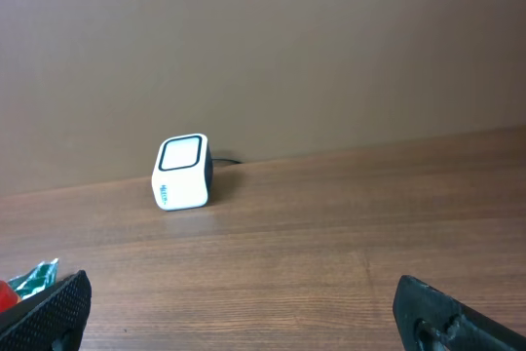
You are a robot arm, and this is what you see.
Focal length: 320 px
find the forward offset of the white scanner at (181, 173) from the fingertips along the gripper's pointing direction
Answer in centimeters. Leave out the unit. 38.4
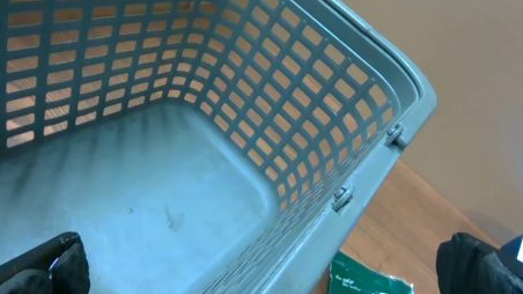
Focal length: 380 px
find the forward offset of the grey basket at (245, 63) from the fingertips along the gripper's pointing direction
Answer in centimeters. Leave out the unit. 38.9
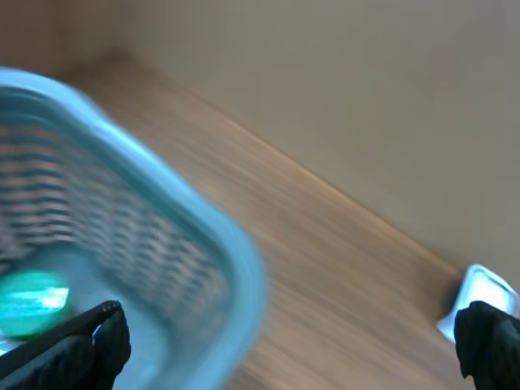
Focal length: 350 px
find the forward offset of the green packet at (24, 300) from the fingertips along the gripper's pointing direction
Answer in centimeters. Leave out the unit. 20.0
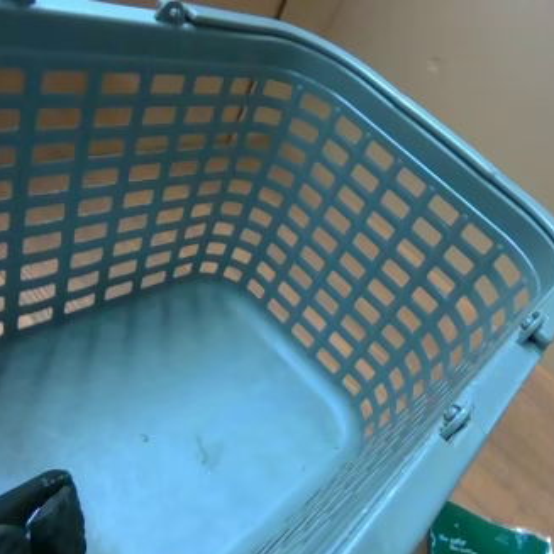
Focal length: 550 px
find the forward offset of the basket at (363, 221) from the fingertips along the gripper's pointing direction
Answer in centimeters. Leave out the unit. 36.1
